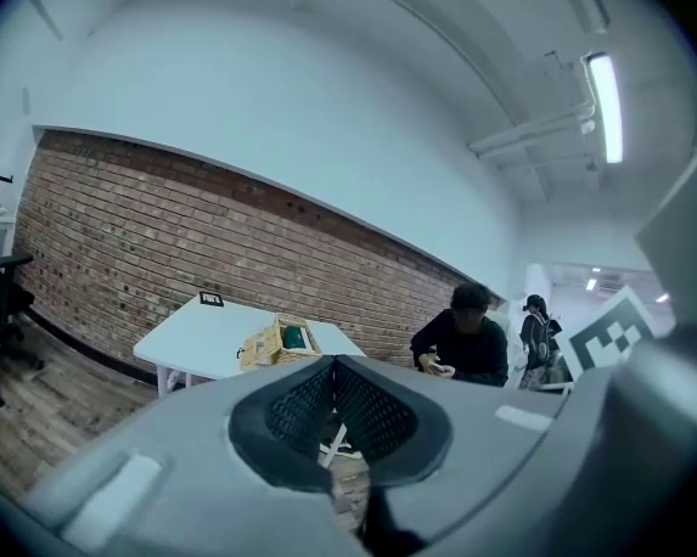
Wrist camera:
- depth to the spot at pixel 185,234: 30.2in
- the spot at pixel 477,168–the spot at pixel 350,124 distance: 64.8in
- the spot at pixel 421,347 z distance from camera: 47.0in
- depth reading for the spot at pixel 378,310: 55.2in
